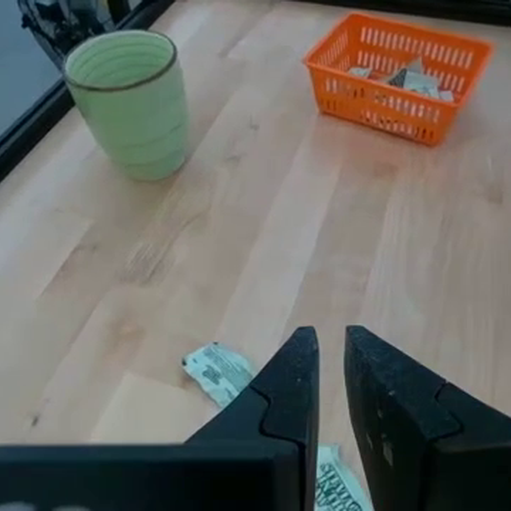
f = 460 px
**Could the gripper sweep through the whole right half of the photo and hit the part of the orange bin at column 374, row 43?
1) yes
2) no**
1

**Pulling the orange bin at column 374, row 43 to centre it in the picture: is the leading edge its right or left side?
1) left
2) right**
1

